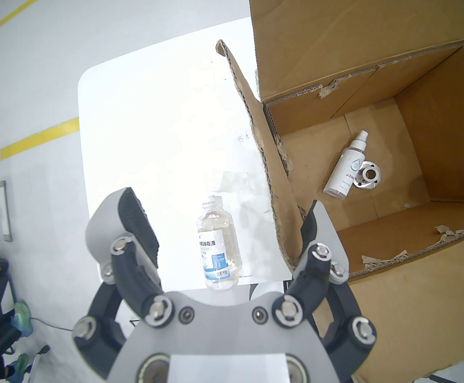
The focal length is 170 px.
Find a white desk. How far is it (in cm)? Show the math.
Location: (164, 127)
Edge pixels: (158, 44), (196, 288)
Size in the image = √((196 − 158)² + (288 − 44)²) = 247 px
Real size ≈ 58.6 cm
Depth = focal length × real size / size in the image = 170 × 58.6 / 247 = 40.3 cm
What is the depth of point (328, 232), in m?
0.10
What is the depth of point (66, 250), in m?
1.12
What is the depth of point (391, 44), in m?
0.17
